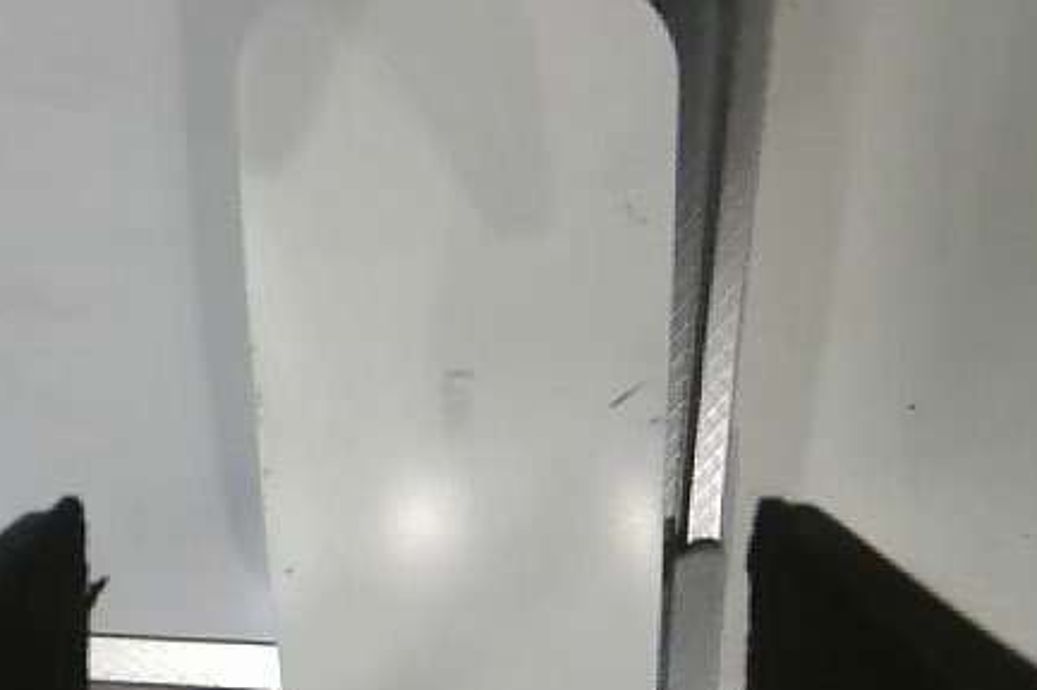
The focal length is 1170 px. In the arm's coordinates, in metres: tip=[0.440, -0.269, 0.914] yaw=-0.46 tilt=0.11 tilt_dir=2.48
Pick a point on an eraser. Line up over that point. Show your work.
Eraser: pixel (461, 372)
Spot straight below the gripper: (446, 357)
Offset right in the picture ~ 0.002 m
Offset up in the picture ~ -0.002 m
Picture right, in the arm's axes = (cos(yaw), sin(yaw)) = (cos(-0.46), sin(-0.46)) = (0.896, -0.444)
Picture up, in the arm's axes = (-sin(yaw), cos(yaw)) = (0.444, 0.896)
Move = offset right * picture right + offset up * picture up = 0.002 * (0.896, -0.444) + (-0.002) * (0.444, 0.896) = (0.001, -0.003) m
New position = tip + move = (0.440, -0.269) + (0.001, -0.003) = (0.441, -0.272) m
Distance to move = sqrt(0.001**2 + (-0.003)**2) = 0.003 m
Lined up before the move (within 0.02 m)? 0.003 < 0.02, so yes
